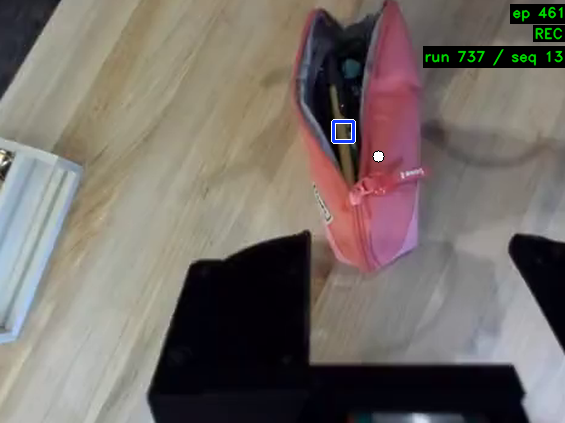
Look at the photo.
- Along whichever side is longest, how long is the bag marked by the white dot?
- 223 mm
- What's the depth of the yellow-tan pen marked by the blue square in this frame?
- 395 mm
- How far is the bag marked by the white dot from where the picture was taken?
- 344 mm
